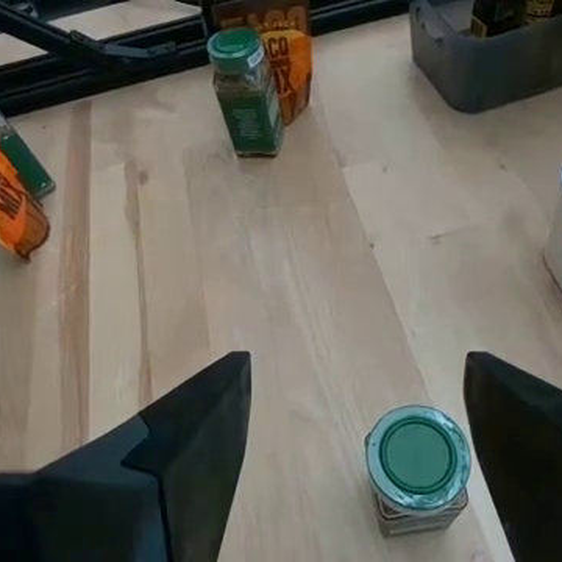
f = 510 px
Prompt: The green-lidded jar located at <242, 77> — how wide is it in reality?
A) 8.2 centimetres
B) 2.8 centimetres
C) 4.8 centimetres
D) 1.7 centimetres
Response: C) 4.8 centimetres

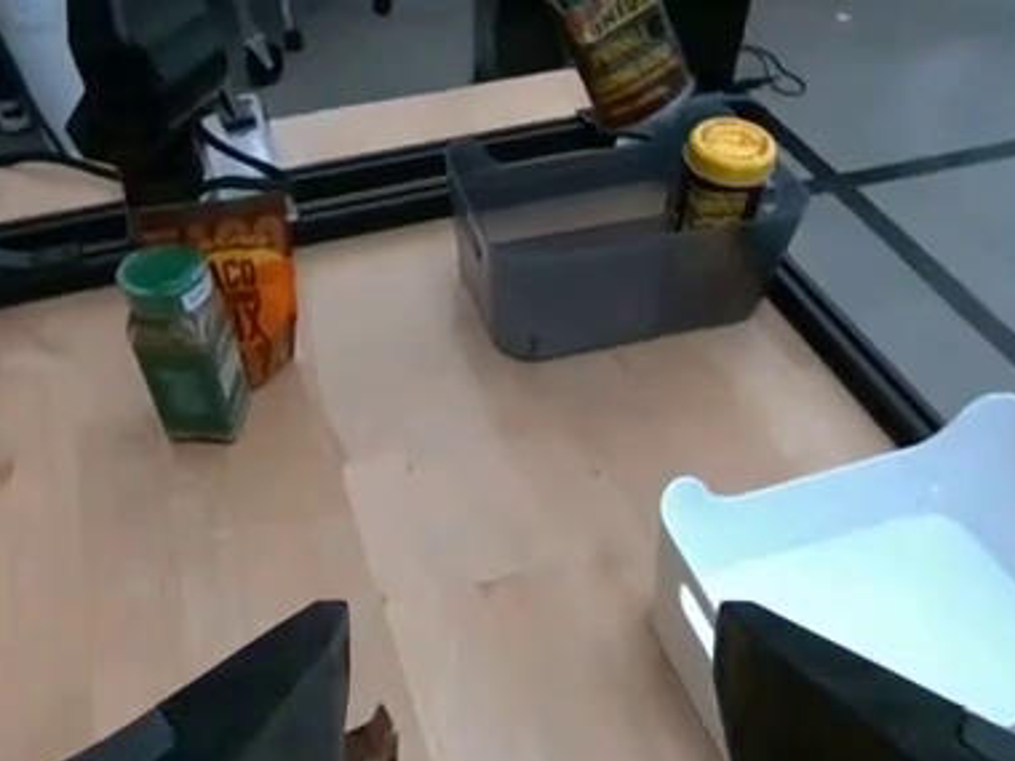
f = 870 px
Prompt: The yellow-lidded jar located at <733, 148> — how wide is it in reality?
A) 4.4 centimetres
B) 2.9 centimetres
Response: A) 4.4 centimetres

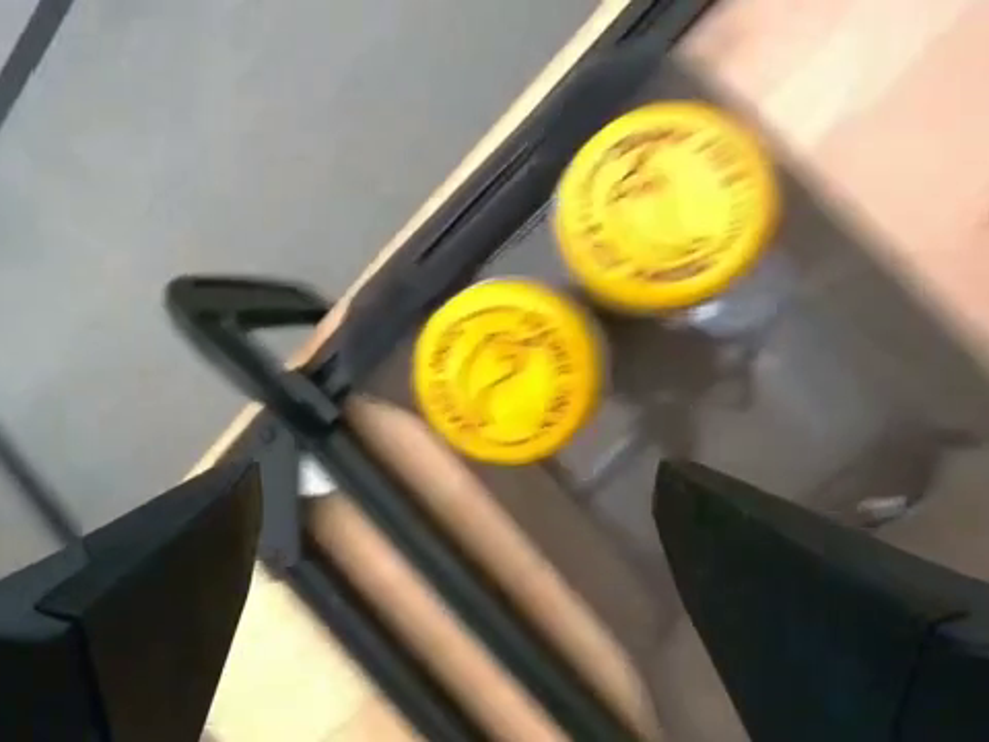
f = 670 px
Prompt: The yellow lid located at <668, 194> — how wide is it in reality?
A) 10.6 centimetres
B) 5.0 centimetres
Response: B) 5.0 centimetres

